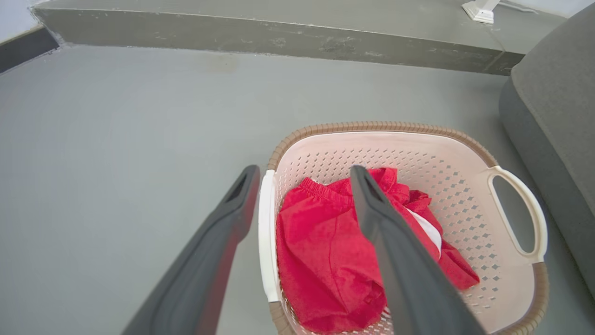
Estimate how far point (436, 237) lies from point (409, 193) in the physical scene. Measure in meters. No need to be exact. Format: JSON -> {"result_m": 0.08}
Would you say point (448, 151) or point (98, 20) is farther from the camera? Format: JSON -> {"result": "point (98, 20)"}
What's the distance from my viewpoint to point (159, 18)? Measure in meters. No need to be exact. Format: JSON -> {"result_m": 0.41}
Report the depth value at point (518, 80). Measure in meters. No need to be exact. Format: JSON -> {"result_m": 0.41}
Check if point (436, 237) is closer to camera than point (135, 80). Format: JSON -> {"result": true}
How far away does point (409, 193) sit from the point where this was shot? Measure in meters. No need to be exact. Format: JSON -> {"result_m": 0.35}
